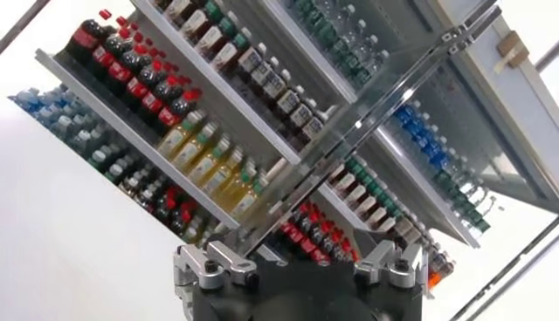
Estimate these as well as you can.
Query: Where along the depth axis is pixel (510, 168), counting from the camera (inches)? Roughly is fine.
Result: 61in
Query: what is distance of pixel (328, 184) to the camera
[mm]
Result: 1243mm
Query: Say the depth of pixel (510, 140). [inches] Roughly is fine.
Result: 54in
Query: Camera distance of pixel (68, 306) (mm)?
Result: 296mm
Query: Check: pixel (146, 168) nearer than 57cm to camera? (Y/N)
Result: N
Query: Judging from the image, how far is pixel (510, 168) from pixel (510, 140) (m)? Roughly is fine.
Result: 0.26m
